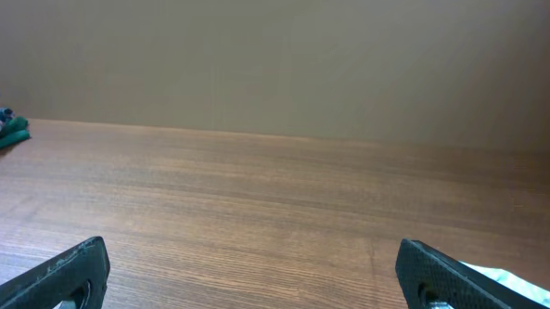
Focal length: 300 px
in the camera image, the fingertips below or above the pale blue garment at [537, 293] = above
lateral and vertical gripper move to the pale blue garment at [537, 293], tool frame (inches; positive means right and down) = 10.2, 6.8
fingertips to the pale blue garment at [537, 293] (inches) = 13.2
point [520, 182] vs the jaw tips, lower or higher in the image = higher
